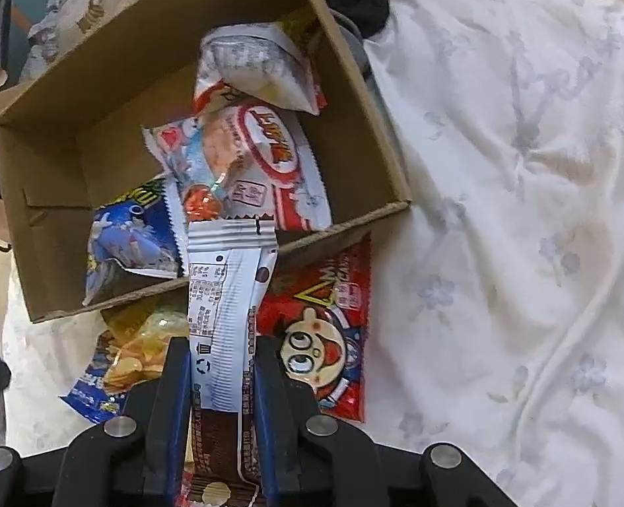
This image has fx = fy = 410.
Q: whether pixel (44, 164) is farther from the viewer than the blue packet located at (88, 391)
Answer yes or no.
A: Yes
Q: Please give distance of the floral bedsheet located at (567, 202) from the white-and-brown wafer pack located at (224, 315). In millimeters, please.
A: 213
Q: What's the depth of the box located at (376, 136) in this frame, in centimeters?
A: 18.4
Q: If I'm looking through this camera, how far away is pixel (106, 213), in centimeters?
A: 28.1
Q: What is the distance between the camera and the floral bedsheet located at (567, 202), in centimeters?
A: 21.3
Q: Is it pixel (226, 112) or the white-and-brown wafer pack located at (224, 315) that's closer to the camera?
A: white-and-brown wafer pack located at (224, 315)
